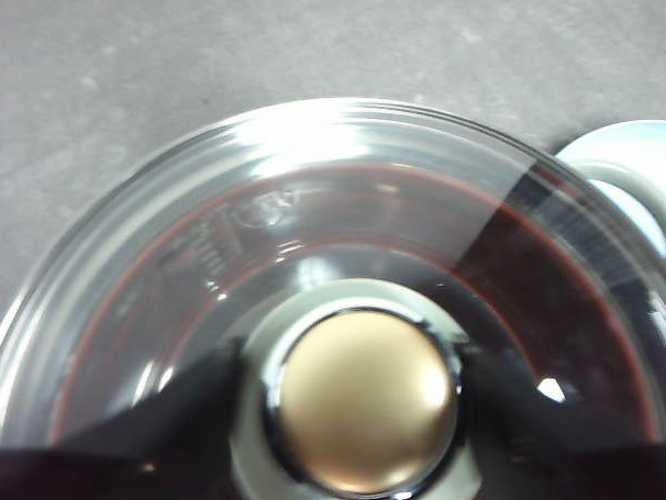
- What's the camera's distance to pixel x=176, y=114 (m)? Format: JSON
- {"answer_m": 0.381}
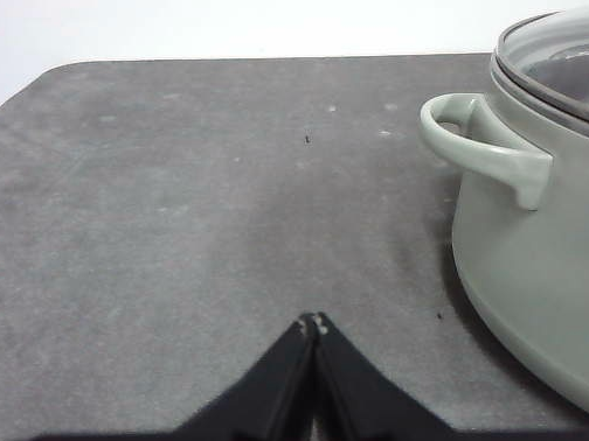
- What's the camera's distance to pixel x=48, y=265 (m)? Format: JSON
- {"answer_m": 0.361}
